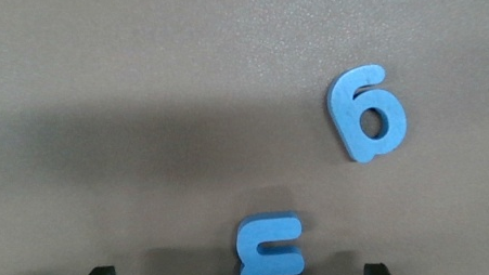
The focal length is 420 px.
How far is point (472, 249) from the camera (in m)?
0.163
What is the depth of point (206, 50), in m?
0.152
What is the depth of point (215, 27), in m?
0.152
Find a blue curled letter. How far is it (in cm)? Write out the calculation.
Position in the image: (347, 105)
Edge pixels: (347, 73), (386, 151)
Size in the image = sqrt((386 - 347)^2 + (151 - 73)^2) = 87 px
Real size ≈ 3.2 cm
Distance = focal length * real size / size in the image = 420 * 3.2 / 87 = 15.4 cm
